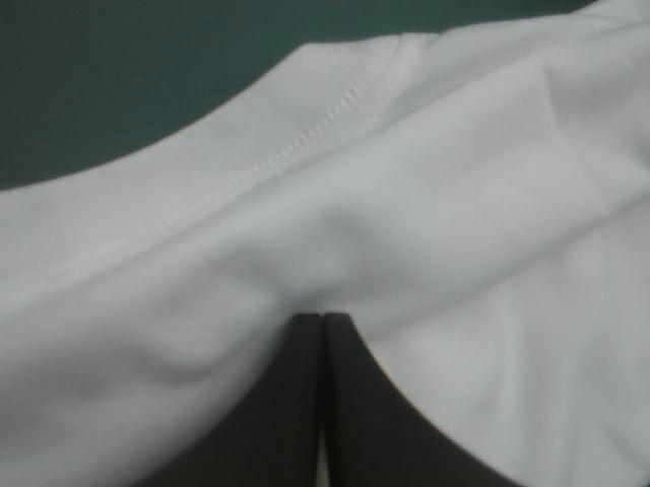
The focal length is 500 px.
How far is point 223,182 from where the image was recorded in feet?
0.392

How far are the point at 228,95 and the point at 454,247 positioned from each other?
0.074m

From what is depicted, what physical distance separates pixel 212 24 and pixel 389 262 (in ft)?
0.268

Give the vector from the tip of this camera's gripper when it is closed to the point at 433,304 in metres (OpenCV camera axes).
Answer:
(0.029, -0.008, 0.016)

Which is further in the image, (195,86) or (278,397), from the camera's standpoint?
(195,86)

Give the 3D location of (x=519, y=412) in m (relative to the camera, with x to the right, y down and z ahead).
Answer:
(0.058, 0.057, 0.148)

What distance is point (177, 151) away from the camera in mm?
123

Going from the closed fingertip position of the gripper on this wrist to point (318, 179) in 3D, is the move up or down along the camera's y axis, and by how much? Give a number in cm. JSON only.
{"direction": "up", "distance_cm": 4.1}

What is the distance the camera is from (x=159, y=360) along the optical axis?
10.4 centimetres

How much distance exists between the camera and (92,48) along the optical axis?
128mm

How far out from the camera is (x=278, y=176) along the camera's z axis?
0.123 meters

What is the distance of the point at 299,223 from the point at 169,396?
0.046m

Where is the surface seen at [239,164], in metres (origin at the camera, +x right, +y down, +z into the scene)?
(-0.020, -0.013, 0.123)

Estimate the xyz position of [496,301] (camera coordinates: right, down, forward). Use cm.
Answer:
(5.3, 2.5, 15.2)

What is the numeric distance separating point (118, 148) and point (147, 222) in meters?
0.025

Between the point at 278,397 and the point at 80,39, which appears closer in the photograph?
the point at 278,397

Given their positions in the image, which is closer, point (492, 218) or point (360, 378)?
point (360, 378)

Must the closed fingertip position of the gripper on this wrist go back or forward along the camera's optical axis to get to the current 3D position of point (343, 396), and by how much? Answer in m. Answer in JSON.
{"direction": "back", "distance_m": 0.038}

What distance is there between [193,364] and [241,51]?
0.086 meters

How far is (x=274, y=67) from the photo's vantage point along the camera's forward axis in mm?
141

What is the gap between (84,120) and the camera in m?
0.123

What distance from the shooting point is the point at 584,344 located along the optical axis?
16.4 cm

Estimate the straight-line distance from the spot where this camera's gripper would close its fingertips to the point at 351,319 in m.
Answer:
0.010

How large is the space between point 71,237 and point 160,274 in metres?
0.021

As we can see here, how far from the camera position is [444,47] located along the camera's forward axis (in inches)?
5.92
